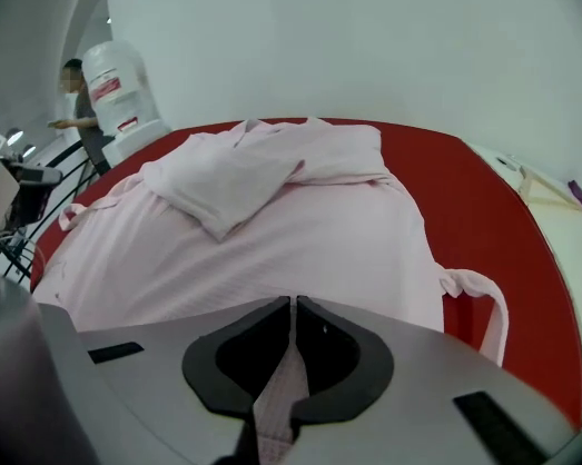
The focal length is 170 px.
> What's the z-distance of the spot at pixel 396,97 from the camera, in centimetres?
The spot at pixel 396,97 sits 32.6 cm from the camera.
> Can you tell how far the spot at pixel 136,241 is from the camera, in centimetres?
The depth of the spot at pixel 136,241 is 15.6 cm.
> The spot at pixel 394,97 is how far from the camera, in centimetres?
Along the camera's viewing axis, the spot at pixel 394,97 is 32.9 cm out.
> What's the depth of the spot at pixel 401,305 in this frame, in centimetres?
The z-distance from the camera to the spot at pixel 401,305 is 8.9 cm.
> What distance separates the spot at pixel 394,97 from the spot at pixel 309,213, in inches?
The vector from the spot at pixel 394,97 to the spot at pixel 309,213 has a length of 18.4 in.
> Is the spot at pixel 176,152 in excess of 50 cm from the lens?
Nope
